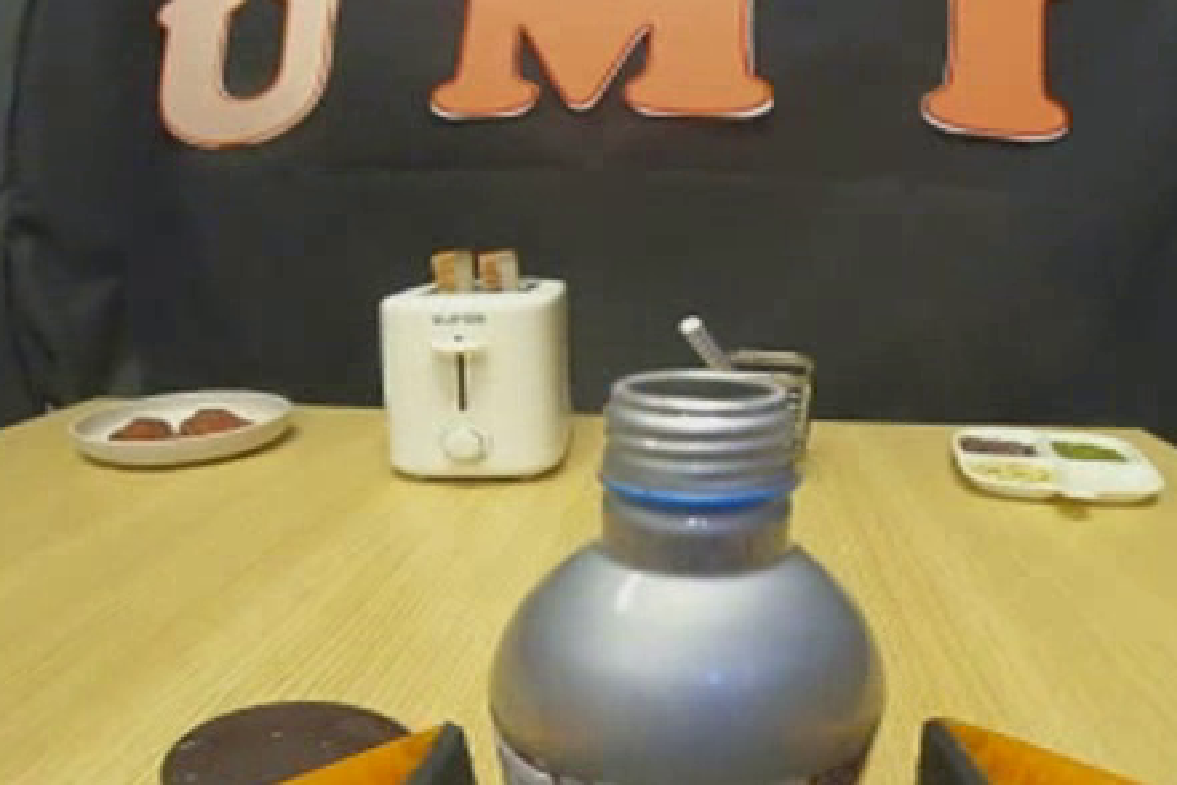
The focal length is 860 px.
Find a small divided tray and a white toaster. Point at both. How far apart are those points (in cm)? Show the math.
Small divided tray: pixel (1058, 463), depth ≈ 69.9 cm
White toaster: pixel (473, 372), depth ≈ 68.1 cm
Gap in the image plane ≈ 50.5 cm
Depth gap = 69.9 - 68.1 = 1.8 cm
Distance = sqrt(gap in the image plane^2 + depth gap^2) = sqrt(50.5^2 + 1.8^2) = 50.5 cm
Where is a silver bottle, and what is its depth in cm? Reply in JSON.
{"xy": [684, 727], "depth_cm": 13.3}
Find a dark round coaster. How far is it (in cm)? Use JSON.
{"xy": [265, 746], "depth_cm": 28.0}
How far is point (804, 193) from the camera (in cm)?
88.9
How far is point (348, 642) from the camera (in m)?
0.39
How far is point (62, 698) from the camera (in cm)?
28.6
